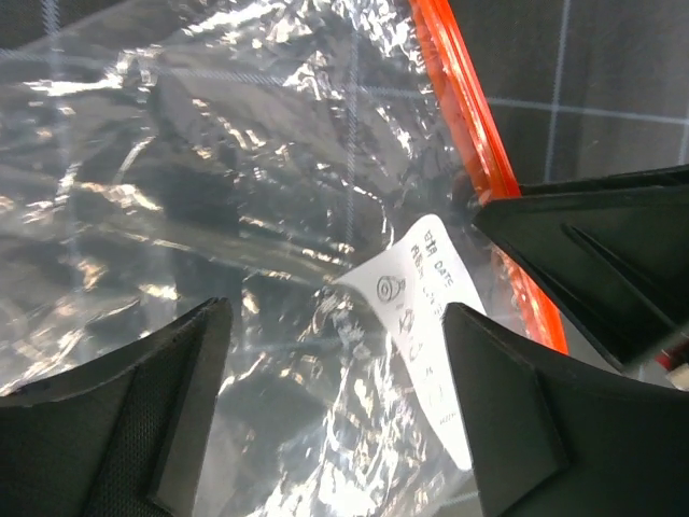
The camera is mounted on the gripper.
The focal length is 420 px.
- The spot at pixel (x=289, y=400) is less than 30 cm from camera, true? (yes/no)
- Yes.
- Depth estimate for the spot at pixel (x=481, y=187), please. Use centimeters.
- I'd estimate 20.4 cm.
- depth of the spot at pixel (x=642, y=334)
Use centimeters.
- About 14.8 cm from the camera.
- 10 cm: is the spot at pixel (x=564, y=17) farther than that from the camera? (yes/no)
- Yes.
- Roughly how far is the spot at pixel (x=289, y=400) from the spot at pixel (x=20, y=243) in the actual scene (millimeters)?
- Just about 119 mm.
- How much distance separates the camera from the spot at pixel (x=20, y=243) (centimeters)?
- About 14.2 cm from the camera.
